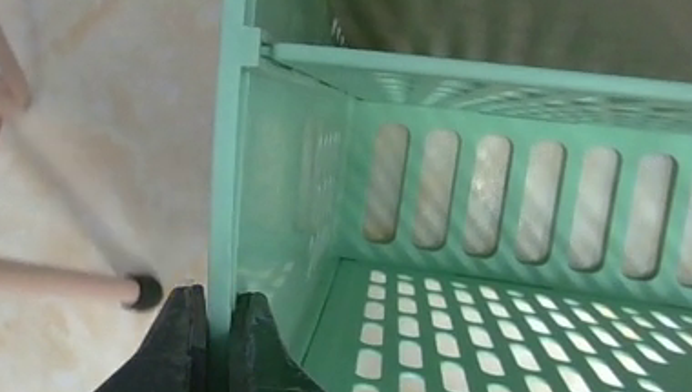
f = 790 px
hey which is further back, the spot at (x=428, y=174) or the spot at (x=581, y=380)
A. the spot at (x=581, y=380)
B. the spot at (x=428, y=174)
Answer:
B
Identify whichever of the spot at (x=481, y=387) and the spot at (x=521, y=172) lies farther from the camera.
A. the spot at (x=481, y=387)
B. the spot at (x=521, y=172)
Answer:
B
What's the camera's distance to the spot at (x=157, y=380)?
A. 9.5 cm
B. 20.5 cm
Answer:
A
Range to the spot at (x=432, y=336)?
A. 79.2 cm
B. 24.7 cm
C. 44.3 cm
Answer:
B
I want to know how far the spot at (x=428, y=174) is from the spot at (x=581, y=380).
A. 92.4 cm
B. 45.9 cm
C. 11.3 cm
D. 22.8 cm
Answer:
C
